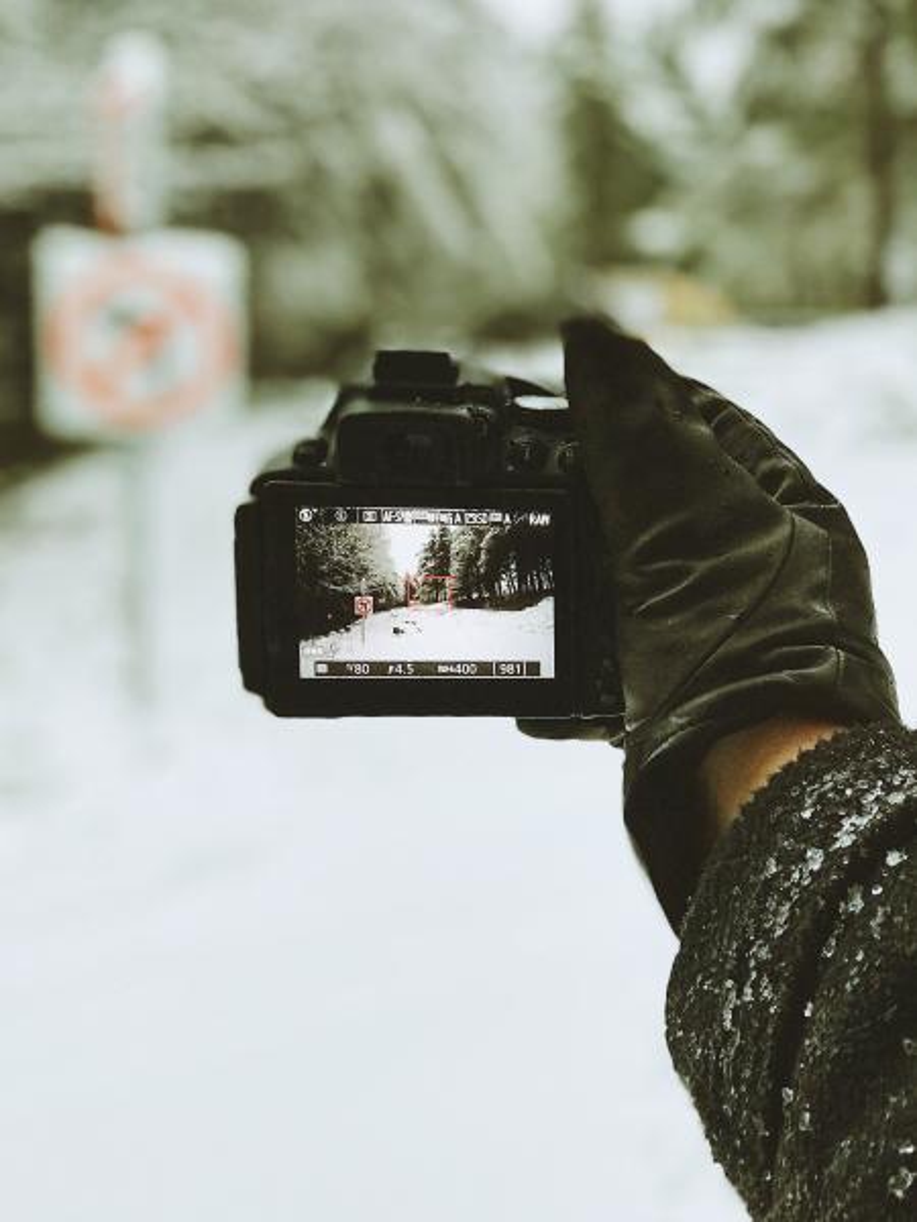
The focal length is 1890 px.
Operator: What's the camera's distance to the black camera at [428, 559] (mm)? Tell me briefly.
Robot: 518 mm or so.
Operator: From the camera's point of view, is the surface at [683, 442] or the surface at [795, 901] farther away? Tell me briefly.
Robot: Farther: the surface at [683, 442]
Operator: i need the depth for the black leather glove
Report lengths in mm. Tell me briefly.
Robot: Close to 483 mm.
